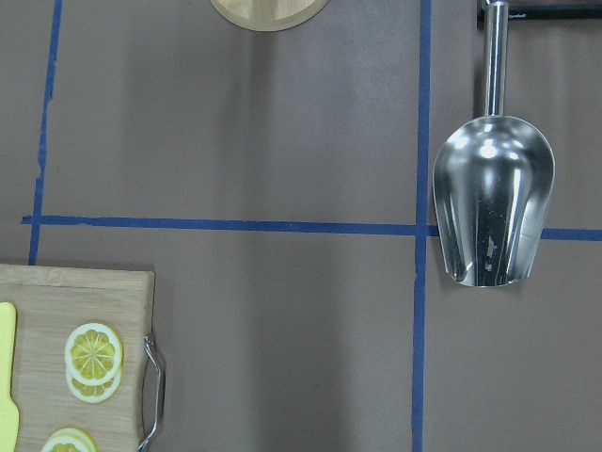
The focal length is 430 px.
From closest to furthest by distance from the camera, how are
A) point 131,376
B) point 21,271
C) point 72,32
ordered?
1. point 131,376
2. point 21,271
3. point 72,32

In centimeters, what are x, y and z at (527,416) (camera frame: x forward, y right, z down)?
(38.0, 19.7, 16.8)

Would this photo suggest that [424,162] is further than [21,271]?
No

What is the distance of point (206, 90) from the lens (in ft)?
1.476

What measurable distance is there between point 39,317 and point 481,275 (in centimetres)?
42.6

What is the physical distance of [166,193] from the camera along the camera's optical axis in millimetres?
446

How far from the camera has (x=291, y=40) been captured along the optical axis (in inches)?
17.38

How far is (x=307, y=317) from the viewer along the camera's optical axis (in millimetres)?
415

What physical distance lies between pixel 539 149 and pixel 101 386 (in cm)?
44.6

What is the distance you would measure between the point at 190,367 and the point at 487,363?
10.96 inches

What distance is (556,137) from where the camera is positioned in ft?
1.304

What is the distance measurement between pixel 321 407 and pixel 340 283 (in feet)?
0.379

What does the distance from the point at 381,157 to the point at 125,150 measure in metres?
0.265

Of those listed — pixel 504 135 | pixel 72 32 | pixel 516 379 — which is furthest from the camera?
pixel 72 32

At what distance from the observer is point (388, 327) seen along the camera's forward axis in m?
0.404

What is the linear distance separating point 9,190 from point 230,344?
0.297 m

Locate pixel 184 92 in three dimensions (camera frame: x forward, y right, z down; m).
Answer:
(0.453, -0.122, -0.137)

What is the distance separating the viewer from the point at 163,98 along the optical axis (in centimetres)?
45.6

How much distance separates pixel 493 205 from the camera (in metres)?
0.358

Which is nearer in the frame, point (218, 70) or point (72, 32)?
point (218, 70)

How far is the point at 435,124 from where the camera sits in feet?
1.359

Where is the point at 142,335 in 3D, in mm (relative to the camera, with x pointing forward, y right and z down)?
(421, -154, 107)

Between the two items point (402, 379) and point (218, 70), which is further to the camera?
point (218, 70)
